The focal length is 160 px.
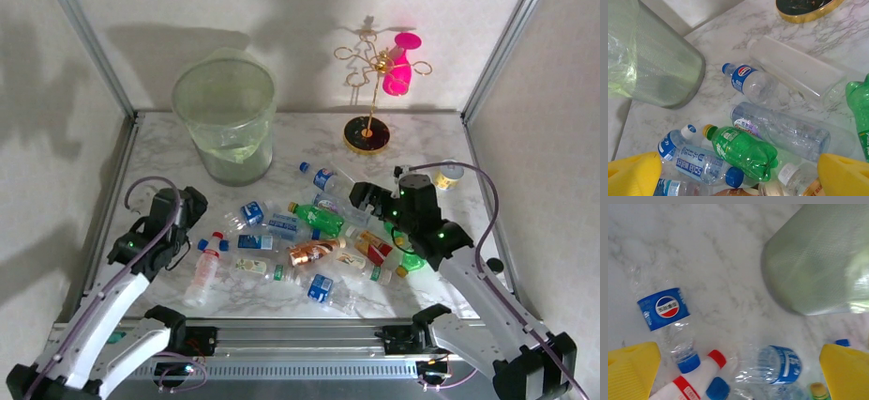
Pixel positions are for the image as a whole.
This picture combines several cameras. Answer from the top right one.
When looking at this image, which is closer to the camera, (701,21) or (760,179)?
(760,179)

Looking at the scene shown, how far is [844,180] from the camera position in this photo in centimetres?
7.1

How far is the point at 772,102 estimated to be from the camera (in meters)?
0.31

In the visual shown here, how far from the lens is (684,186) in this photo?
31.4 centimetres

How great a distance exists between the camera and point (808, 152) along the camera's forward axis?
0.22 m

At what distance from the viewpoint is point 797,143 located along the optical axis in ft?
0.75

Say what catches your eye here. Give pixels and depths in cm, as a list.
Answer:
- green bottle [743, 150]: 25.7 cm

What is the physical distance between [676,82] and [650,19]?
14.8 centimetres

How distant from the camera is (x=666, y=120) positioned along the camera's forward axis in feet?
1.65

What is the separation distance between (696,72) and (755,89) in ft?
0.75

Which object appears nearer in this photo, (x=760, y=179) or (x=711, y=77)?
(x=760, y=179)

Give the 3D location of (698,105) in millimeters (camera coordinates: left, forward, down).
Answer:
(110, 443, 16)

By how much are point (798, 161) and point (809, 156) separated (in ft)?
0.13

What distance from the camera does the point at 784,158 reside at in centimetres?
26.4

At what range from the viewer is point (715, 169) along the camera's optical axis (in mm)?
284

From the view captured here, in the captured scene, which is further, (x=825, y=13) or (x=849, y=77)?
(x=825, y=13)

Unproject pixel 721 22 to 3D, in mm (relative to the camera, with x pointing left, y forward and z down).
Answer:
(54, 513, -245)

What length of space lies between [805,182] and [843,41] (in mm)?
241
